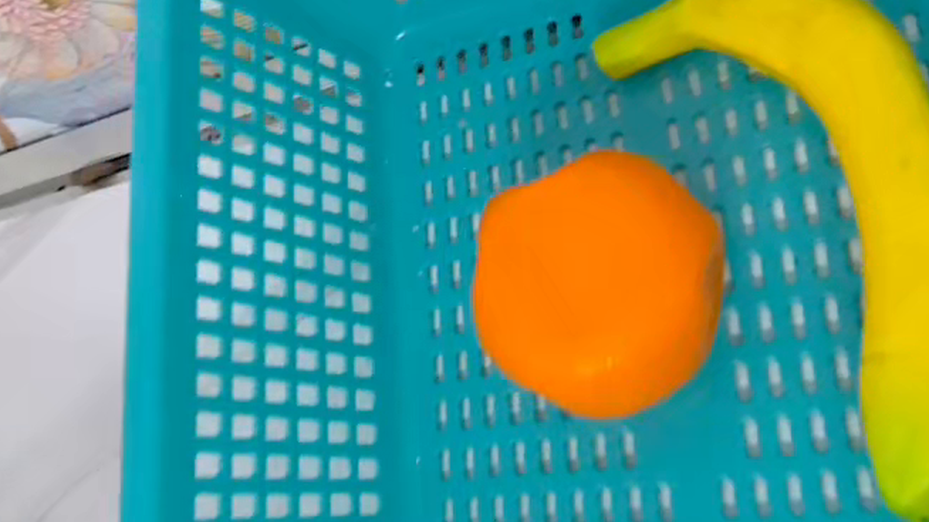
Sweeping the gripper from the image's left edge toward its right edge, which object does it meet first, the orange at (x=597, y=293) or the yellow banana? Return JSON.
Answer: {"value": "the orange"}
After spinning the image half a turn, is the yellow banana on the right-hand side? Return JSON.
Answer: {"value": "no"}
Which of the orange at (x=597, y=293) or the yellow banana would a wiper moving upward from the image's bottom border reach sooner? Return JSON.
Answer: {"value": "the orange"}
